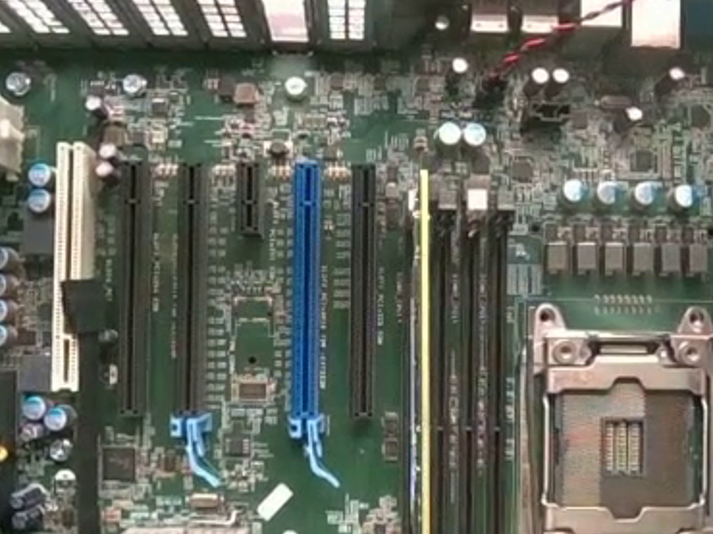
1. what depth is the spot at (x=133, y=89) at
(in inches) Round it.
11
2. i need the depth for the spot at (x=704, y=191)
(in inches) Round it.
11
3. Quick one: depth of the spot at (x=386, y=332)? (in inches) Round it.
11
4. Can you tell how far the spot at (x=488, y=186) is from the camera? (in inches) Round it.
11
